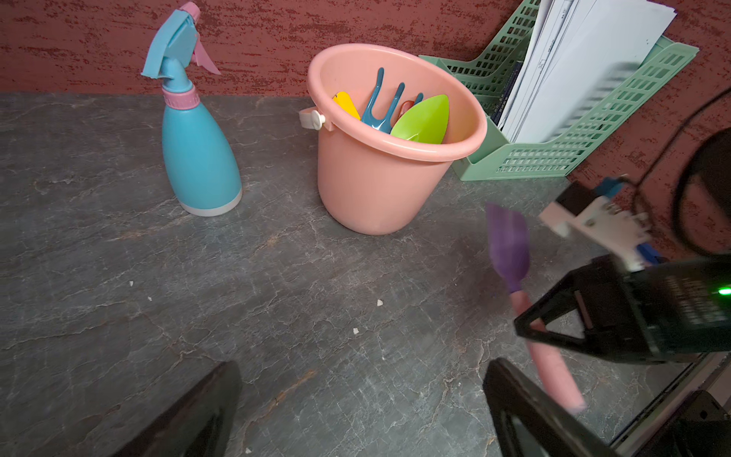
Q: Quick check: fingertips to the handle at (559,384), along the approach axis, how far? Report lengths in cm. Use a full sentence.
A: The along-axis distance from the fingertips to the handle at (559,384) works out to 8.3 cm.
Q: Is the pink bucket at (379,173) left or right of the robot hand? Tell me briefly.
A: The pink bucket at (379,173) lies to the gripper's right.
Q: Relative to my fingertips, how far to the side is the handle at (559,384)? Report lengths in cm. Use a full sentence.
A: The left-right offset of the handle at (559,384) with respect to the end effector is 17.7 cm right.
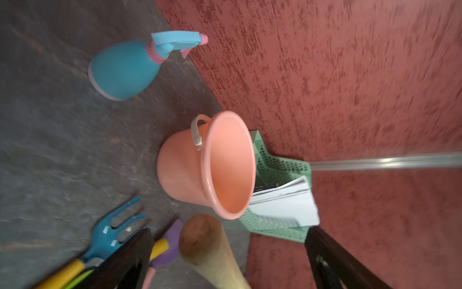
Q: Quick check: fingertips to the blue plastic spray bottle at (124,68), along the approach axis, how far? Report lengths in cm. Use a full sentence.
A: The along-axis distance from the fingertips to the blue plastic spray bottle at (124,68) works out to 21.8 cm.
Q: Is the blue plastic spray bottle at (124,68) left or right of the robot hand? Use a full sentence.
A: The blue plastic spray bottle at (124,68) lies to the gripper's left.
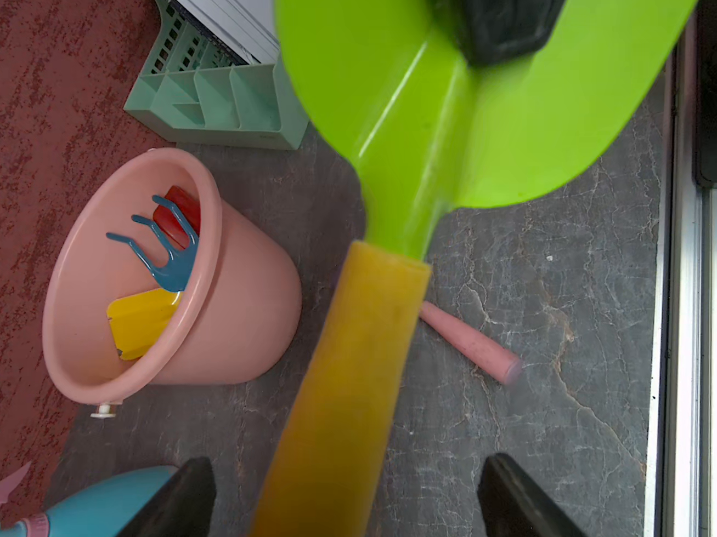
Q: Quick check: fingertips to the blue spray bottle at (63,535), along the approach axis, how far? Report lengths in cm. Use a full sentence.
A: The along-axis distance from the fingertips to the blue spray bottle at (63,535) works out to 13.2 cm.
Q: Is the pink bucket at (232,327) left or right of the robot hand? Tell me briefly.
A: The pink bucket at (232,327) lies to the gripper's left.
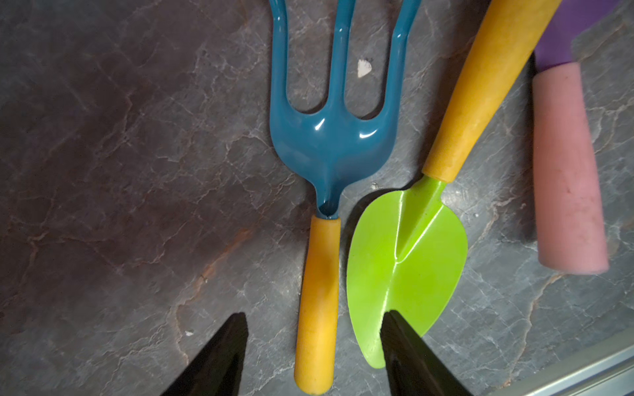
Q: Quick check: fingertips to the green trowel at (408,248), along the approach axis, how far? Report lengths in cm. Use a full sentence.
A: The along-axis distance from the fingertips to the green trowel at (408,248) works out to 5.0 cm.
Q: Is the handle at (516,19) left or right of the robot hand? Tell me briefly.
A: The handle at (516,19) lies to the gripper's right.
